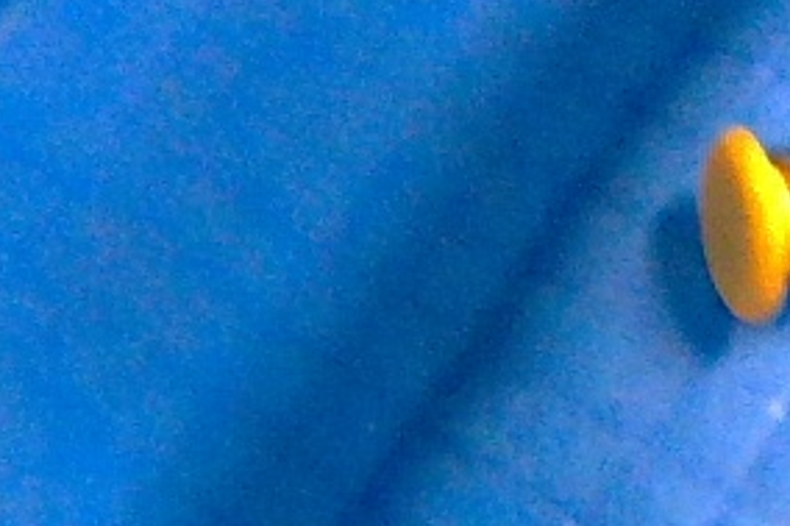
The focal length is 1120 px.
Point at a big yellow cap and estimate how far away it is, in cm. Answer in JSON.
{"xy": [752, 221], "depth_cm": 21.1}
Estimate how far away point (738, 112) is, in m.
0.249
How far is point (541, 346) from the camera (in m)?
0.248
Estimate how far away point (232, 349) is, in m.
0.263
